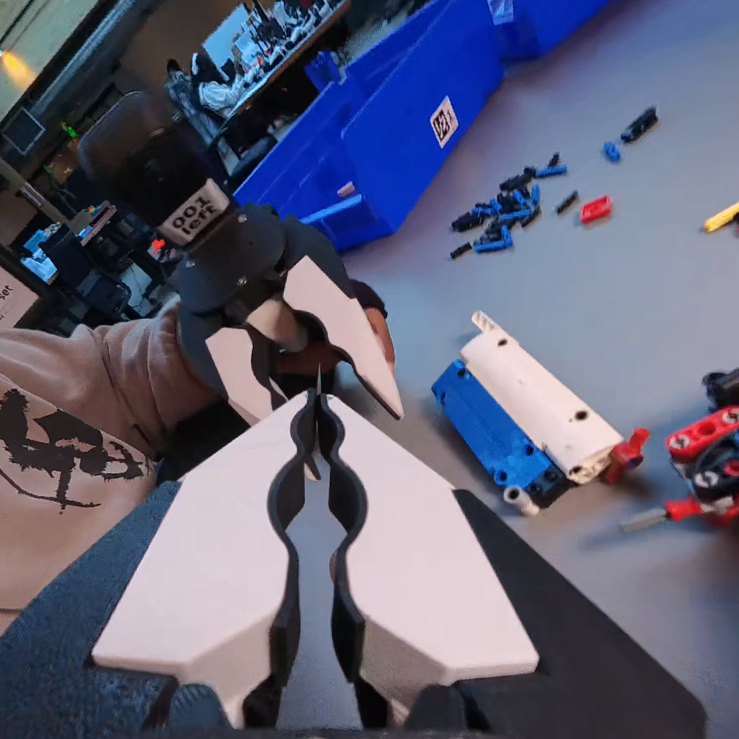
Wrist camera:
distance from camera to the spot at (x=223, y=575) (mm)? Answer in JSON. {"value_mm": 69}
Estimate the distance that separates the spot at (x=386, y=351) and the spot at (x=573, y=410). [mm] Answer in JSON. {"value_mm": 102}
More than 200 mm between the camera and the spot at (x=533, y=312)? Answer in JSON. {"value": true}
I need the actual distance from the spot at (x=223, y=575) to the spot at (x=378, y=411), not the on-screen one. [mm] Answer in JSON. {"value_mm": 243}
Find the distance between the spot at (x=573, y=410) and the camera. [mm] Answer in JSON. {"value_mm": 207}
